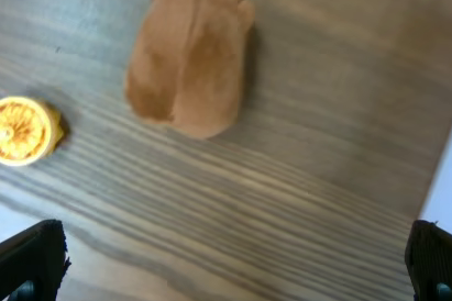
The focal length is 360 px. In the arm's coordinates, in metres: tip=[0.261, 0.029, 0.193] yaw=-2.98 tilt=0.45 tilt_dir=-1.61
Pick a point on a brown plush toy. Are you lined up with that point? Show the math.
Brown plush toy: at (185, 73)
Going straight down, the gripper lands at: (213, 147)
Offset right in the picture ~ -0.020 m
Offset up in the picture ~ 0.054 m
Picture right, in the arm's axes = (cos(yaw), sin(yaw)) = (cos(-2.98), sin(-2.98)) = (-0.987, -0.161)
Picture up, in the arm's axes = (-sin(yaw), cos(yaw)) = (0.161, -0.987)
Move = offset right * picture right + offset up * picture up = -0.020 * (-0.987, -0.161) + 0.054 * (0.161, -0.987) = (0.028, -0.050) m
Goal = tip + move = (0.261, 0.029) + (0.028, -0.050) = (0.289, -0.021) m
Distance to move = sqrt(0.028**2 + (-0.050)**2) = 0.057 m
Lined up (within 0.02 m)? 0.057 >= 0.02, so no
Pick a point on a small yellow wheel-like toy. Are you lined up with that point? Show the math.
Small yellow wheel-like toy: at (21, 131)
Going straight down, the gripper lands at: (213, 147)
Offset right in the picture ~ -0.142 m
Offset up in the picture ~ 0.015 m
Picture right, in the arm's axes = (cos(yaw), sin(yaw)) = (cos(-2.98), sin(-2.98)) = (-0.987, -0.161)
Picture up, in the arm's axes = (-sin(yaw), cos(yaw)) = (0.161, -0.987)
Move = offset right * picture right + offset up * picture up = -0.142 * (-0.987, -0.161) + 0.015 * (0.161, -0.987) = (0.143, 0.008) m
Goal = tip + move = (0.261, 0.029) + (0.143, 0.008) = (0.404, 0.037) m
Distance to move = sqrt(0.143**2 + 0.008**2) = 0.143 m
Lined up (within 0.02 m)? 0.143 >= 0.02, so no
